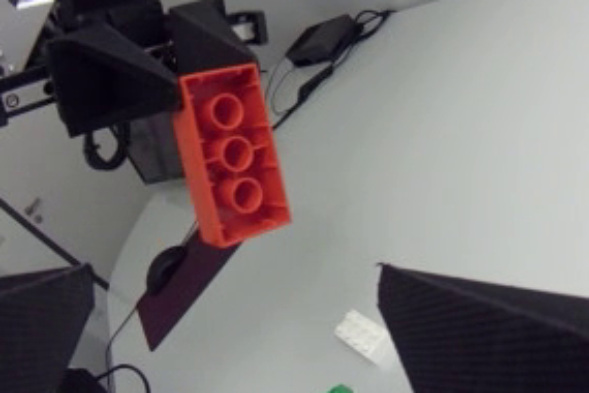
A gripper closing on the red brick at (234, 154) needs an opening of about 3.6 centimeters.
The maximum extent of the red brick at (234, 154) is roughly 6.5 centimeters.
